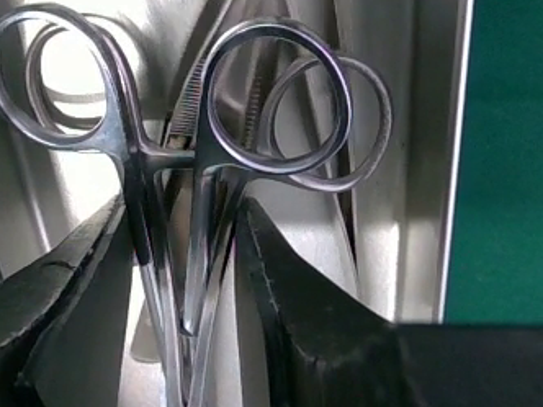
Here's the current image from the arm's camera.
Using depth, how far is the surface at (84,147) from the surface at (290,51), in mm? 47 mm
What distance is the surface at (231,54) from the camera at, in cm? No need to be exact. 13 cm
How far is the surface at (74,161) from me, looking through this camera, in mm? 140 mm
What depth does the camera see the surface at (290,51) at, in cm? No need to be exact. 13 cm
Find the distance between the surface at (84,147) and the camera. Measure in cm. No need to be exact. 13 cm
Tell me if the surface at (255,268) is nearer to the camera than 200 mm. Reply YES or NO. YES
